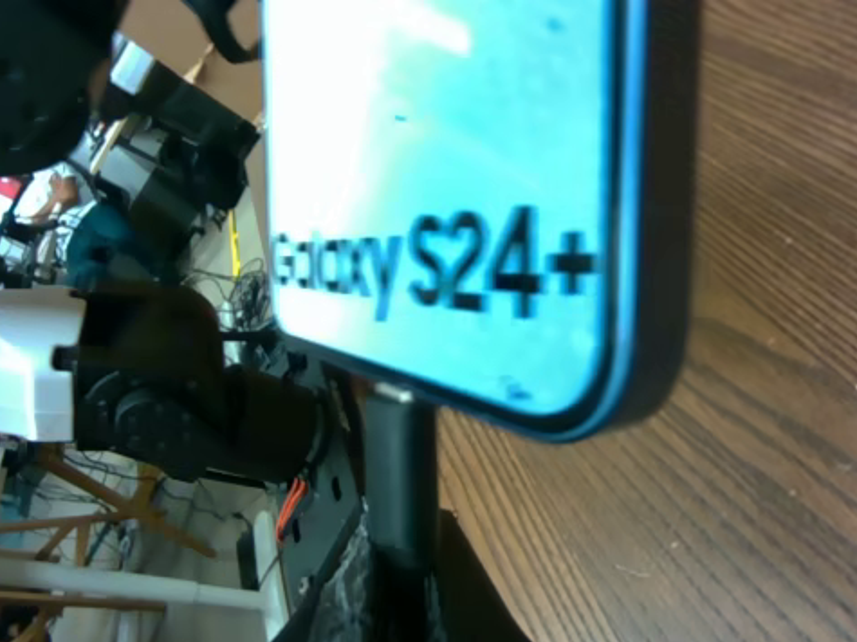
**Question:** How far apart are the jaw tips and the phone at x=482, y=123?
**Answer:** 6.9 centimetres

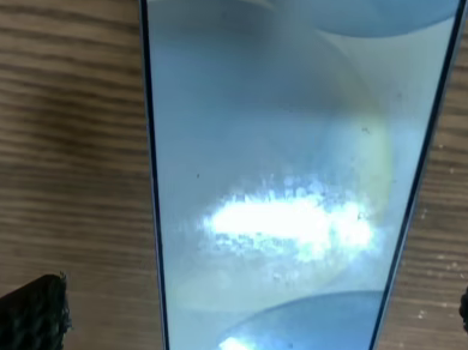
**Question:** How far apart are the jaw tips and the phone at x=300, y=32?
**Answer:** 6.6 centimetres

